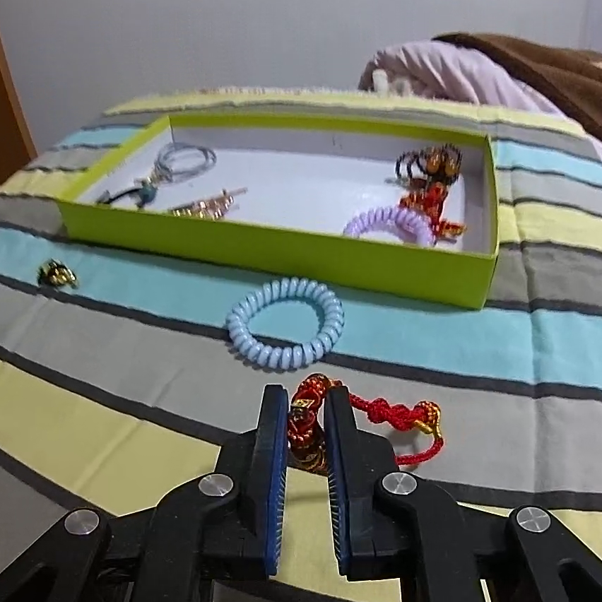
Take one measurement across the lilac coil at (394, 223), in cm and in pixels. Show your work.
Physical span ≈ 4.6 cm
Opposite edges: (353, 218), (431, 229)
Span in pixels = √((431 − 353)² + (229 − 218)²) = 79 px
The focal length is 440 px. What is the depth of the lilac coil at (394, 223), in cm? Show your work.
Distance = focal length × physical span ÷ span in pixels = 440 × 4.6 ÷ 79 = 25.6 cm
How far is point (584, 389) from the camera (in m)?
0.163
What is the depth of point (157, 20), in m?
1.080
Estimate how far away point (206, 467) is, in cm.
15.8
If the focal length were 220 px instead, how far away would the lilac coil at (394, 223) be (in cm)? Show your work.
Distance = focal length × physical span ÷ span in pixels = 220 × 4.6 ÷ 79 = 12.8 cm
